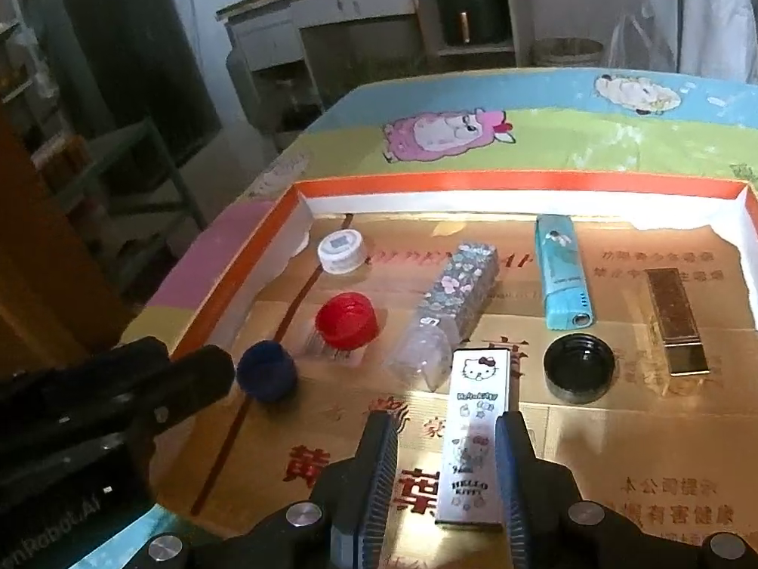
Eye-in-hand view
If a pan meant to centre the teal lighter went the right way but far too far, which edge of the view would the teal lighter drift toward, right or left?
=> left
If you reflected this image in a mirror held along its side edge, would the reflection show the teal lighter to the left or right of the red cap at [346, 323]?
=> left
